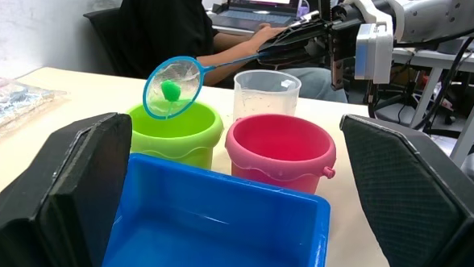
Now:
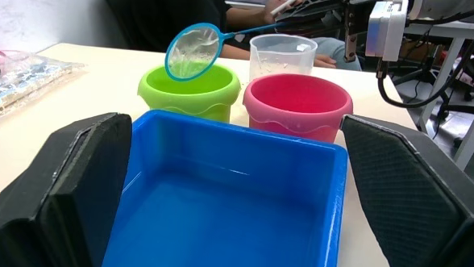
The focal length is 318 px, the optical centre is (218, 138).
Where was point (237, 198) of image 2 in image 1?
[217, 246]
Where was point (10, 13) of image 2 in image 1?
out of view
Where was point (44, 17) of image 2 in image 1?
[28, 42]
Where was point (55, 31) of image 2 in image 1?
[39, 56]
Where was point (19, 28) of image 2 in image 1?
[1, 53]
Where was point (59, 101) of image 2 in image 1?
[38, 132]
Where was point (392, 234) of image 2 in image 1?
on the gripper
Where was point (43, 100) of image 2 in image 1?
[22, 131]
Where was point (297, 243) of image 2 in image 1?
out of view
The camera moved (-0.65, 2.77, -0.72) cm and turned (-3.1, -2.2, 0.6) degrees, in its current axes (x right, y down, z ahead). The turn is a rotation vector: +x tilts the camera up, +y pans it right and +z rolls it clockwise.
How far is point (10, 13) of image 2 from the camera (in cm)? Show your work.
Same point in image 1: out of view, so can't triangulate
Depth by eye ≈ 68.7 cm
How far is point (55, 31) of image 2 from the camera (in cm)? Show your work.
Same point in image 1: (39, 56)
Lens distortion: small
Without the rotation = (39, 56) rotated by (3.1, 2.2, -0.6) degrees = (51, 41)
Shift in y = 41 − 31 = 10 px
Pixels from centre = 41 − 138 = -97 px
Depth = (focal length × move down − pixels from centre × move ahead) / shift = (318 × 2.77 − (-97) × (-0.72)) / 10 = (880.86 − 69.84) / 10 = 811.02 / 10 = 81.1 cm
